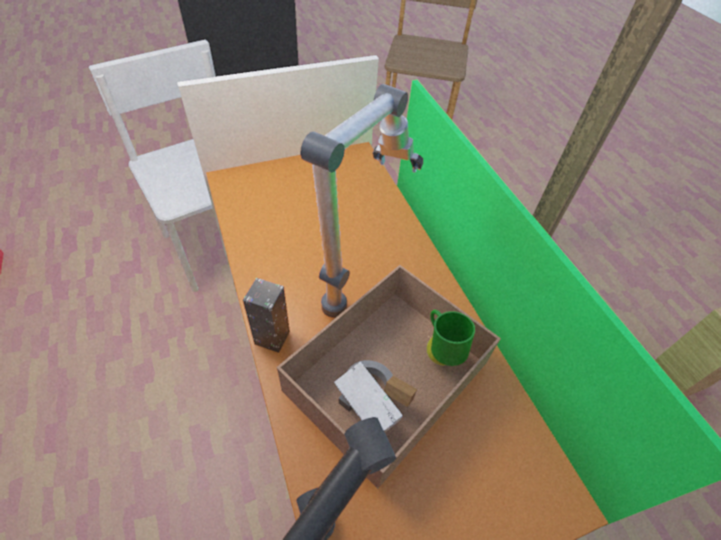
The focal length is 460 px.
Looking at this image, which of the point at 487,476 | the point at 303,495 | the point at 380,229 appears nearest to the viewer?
the point at 303,495

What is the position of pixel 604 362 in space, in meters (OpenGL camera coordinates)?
(0.548, -0.208, -1.024)

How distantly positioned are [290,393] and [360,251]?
0.488 meters

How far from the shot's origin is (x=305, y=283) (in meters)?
1.244

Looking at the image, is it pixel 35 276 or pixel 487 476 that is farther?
pixel 35 276

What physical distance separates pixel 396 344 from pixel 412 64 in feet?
6.151

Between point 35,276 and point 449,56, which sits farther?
point 449,56

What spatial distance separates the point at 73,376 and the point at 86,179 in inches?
46.89

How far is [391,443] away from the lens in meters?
0.985

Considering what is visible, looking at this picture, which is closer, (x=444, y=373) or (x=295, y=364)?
(x=295, y=364)

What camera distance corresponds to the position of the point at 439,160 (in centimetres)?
151.4

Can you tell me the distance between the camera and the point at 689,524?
5.032ft

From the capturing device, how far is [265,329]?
103.9cm

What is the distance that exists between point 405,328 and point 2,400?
1560 mm

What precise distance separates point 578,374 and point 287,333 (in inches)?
28.51

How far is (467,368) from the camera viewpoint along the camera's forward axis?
110.6 centimetres

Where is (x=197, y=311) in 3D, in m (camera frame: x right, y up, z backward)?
(-0.700, -0.180, -1.960)

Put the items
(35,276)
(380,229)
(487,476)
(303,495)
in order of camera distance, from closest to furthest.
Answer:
(303,495) < (487,476) < (380,229) < (35,276)

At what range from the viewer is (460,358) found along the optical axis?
3.254 feet

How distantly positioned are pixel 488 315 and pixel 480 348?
38.8 centimetres

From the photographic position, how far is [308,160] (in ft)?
2.515

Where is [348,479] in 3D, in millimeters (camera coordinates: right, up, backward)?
(-16, -270, -587)

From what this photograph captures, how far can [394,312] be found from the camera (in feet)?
3.926
